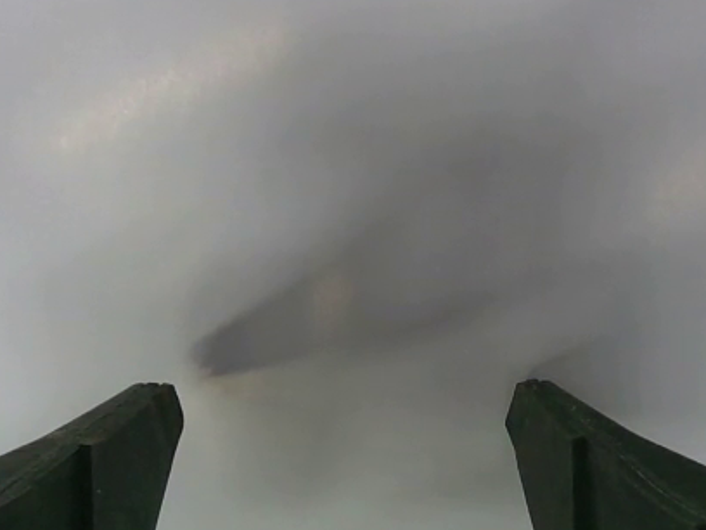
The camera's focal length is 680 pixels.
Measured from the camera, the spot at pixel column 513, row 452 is 15.4 cm away.
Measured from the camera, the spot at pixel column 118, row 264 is 15.8 cm away.
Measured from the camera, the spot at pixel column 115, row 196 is 15.3 cm away.
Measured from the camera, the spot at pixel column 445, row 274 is 14.4 cm away.
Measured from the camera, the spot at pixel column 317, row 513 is 17.1 cm away.
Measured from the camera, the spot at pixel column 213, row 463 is 17.2 cm away.
